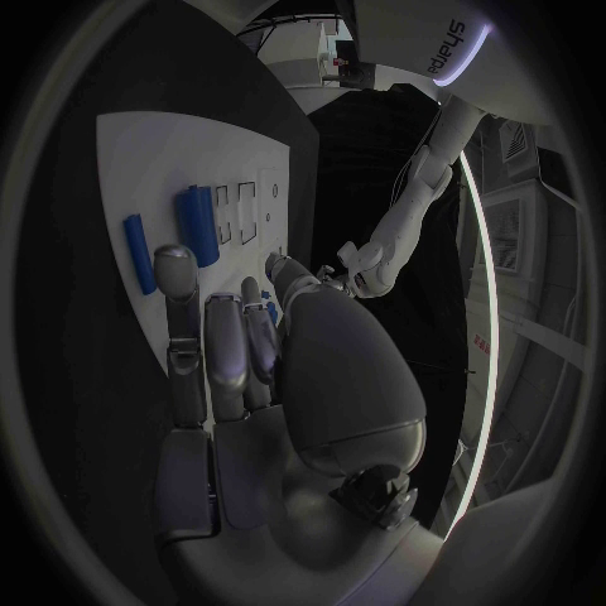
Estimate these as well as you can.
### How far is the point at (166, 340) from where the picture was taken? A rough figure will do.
Around 15 centimetres

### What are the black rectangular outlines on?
They are on the white board.

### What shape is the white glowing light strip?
It is a long, thin curve.

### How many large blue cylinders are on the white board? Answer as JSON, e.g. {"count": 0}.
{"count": 2}

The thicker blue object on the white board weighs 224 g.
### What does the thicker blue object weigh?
224 g

